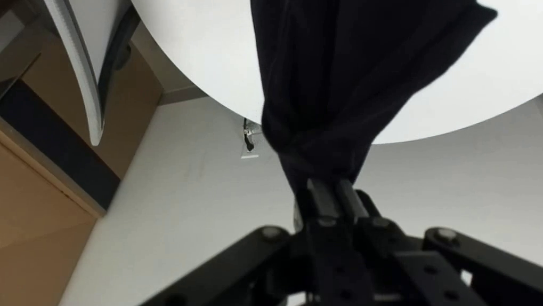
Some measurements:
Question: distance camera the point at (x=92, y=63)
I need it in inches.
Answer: Roughly 21.2 in

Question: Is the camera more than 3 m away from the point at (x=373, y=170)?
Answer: No

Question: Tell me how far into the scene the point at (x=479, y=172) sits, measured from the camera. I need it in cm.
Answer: Roughly 107.1 cm

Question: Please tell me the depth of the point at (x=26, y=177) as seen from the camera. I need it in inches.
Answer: Roughly 47.3 in

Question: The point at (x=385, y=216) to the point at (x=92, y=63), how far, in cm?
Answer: Roughly 83.2 cm

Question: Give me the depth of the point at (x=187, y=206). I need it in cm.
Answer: Roughly 133.2 cm

